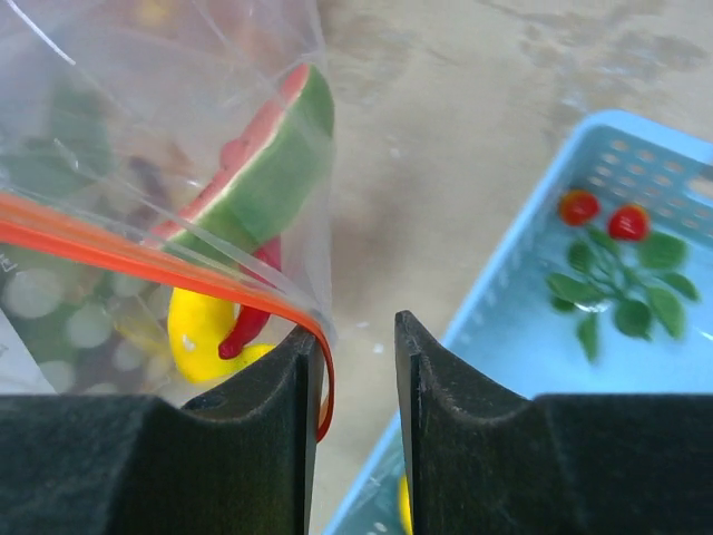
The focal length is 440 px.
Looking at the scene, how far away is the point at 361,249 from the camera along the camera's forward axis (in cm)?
34.8

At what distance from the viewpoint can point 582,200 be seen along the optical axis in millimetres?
290

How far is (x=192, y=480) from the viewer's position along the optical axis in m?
0.042

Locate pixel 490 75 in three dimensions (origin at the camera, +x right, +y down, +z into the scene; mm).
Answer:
(101, -157, 345)

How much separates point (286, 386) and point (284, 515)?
2.3 cm

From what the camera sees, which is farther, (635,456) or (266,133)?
(266,133)

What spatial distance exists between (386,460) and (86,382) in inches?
8.17

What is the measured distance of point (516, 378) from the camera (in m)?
0.296

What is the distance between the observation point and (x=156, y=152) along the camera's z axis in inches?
12.07

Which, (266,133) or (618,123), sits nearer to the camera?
(266,133)

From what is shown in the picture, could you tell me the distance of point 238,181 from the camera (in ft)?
0.545

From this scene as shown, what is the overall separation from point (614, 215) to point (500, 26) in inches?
7.20

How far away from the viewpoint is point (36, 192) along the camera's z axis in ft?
0.801

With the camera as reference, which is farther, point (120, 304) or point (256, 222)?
point (120, 304)

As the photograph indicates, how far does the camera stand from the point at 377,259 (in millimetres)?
343

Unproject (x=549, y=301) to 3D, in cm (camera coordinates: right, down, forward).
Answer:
(12.7, 1.9, 29.9)

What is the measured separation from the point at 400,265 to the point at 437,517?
0.266m

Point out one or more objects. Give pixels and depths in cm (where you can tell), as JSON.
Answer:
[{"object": "yellow banana", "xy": [202, 328], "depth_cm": 20.3}, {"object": "watermelon slice", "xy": [269, 167], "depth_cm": 17.1}, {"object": "red chilli", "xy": [251, 323]}]
